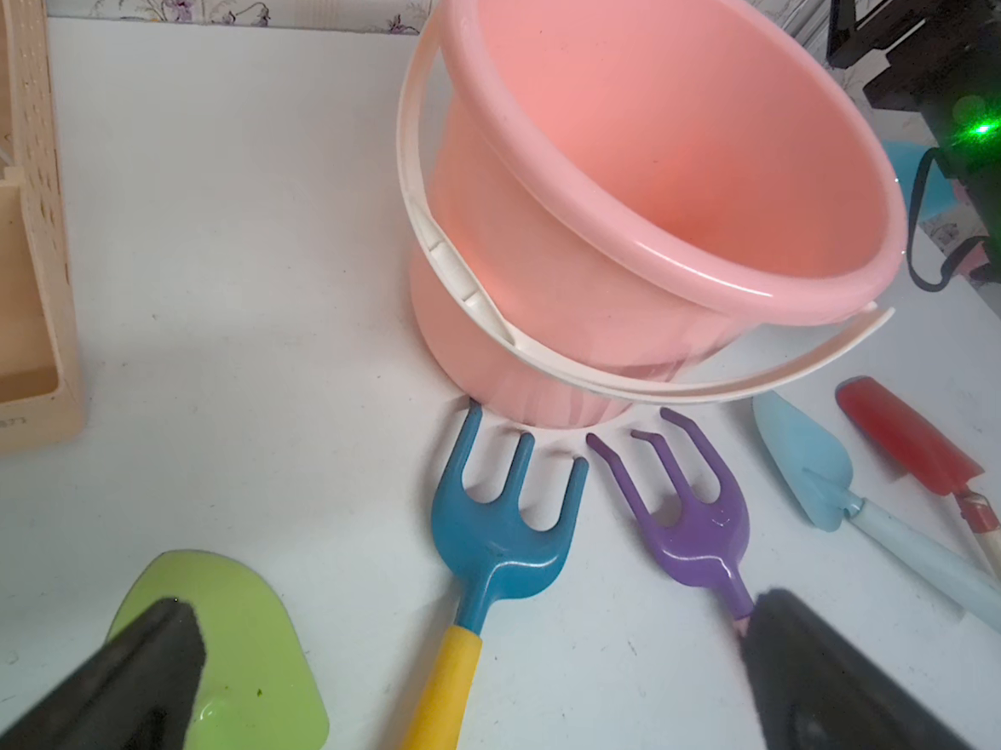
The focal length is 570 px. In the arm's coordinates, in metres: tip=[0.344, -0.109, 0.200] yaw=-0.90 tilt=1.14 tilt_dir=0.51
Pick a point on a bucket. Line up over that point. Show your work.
Bucket: at (637, 219)
Spot straight below the gripper: (329, 702)
Error right in the picture ≈ 0.055 m
Error up in the picture ≈ 0.108 m
Picture right, in the arm's axes = (cos(yaw), sin(yaw)) = (cos(-0.90), sin(-0.90)) = (0.622, -0.783)
Picture up, in the arm's axes = (-sin(yaw), cos(yaw)) = (0.783, 0.622)
Move = error right × picture right + error up × picture up = 0.055 × (0.622, -0.783) + 0.108 × (0.783, 0.622) = (0.119, 0.024) m
Goal = tip + move = (0.344, -0.109) + (0.119, 0.024) = (0.463, -0.085) m
Distance to move = √(0.119² + 0.024²) = 0.121 m
Lined up before moving (within 0.02 m)? 0.121 ≥ 0.02, so no
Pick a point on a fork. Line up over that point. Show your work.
Fork: at (700, 548)
Spot straight below the gripper: (329, 702)
Error right in the picture ≈ 0.189 m
Error up in the picture ≈ 0.069 m
Picture right, in the arm's axes = (cos(yaw), sin(yaw)) = (cos(-0.90), sin(-0.90)) = (0.622, -0.783)
Picture up, in the arm's axes = (-sin(yaw), cos(yaw)) = (0.783, 0.622)
Move = error right × picture right + error up × picture up = 0.189 × (0.622, -0.783) + 0.069 × (0.783, 0.622) = (0.172, -0.105) m
Goal = tip + move = (0.344, -0.109) + (0.172, -0.105) = (0.516, -0.214) m
Distance to move = √(0.172² + (-0.105)²) = 0.202 m
Lined up before moving (within 0.02 m)? 0.202 ≥ 0.02, so no
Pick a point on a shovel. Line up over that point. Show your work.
Shovel: at (808, 453)
Spot straight below the gripper: (329, 702)
Error right in the picture ≈ 0.300 m
Error up in the picture ≈ 0.137 m
Picture right, in the arm's axes = (cos(yaw), sin(yaw)) = (cos(-0.90), sin(-0.90)) = (0.622, -0.783)
Picture up, in the arm's axes = (-sin(yaw), cos(yaw)) = (0.783, 0.622)
Move = error right × picture right + error up × picture up = 0.300 × (0.622, -0.783) + 0.137 × (0.783, 0.622) = (0.294, -0.150) m
Goal = tip + move = (0.344, -0.109) + (0.294, -0.150) = (0.638, -0.259) m
Distance to move = √(0.294² + (-0.150)²) = 0.330 m
Lined up before moving (within 0.02 m)? 0.330 ≥ 0.02, so no
